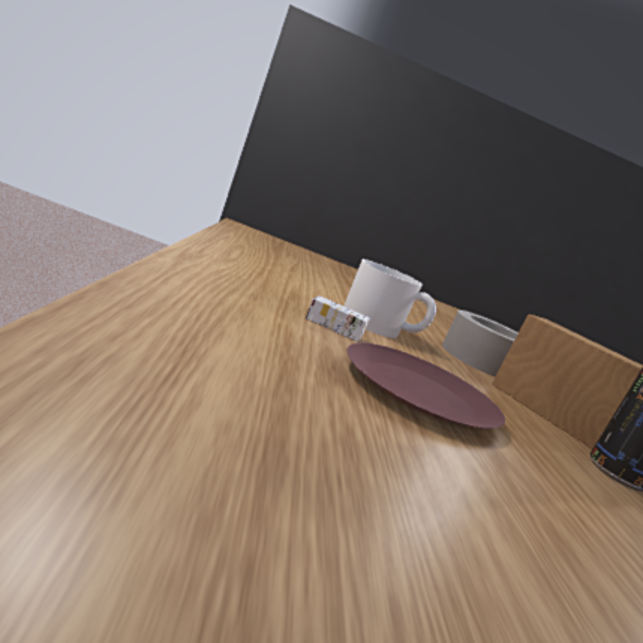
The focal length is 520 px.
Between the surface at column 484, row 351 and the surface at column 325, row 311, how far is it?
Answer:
~212 mm
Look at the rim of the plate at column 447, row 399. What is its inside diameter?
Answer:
~140 mm
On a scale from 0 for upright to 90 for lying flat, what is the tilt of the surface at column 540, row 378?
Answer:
~0 degrees
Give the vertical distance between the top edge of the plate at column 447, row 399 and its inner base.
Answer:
~10 mm
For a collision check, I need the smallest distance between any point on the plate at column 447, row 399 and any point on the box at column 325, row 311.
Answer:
~29 mm
